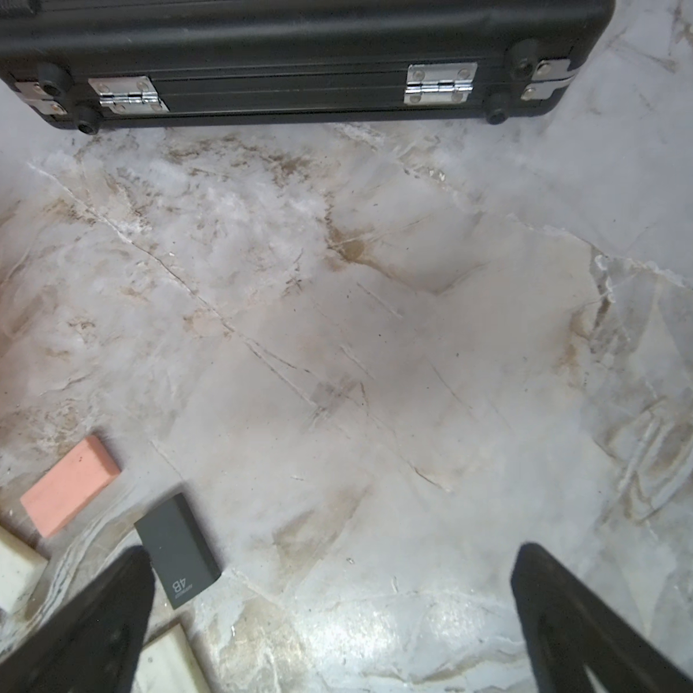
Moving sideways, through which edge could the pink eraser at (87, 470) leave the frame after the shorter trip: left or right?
left

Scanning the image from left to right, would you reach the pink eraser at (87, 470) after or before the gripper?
before

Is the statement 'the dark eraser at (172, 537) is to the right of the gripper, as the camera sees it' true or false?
false

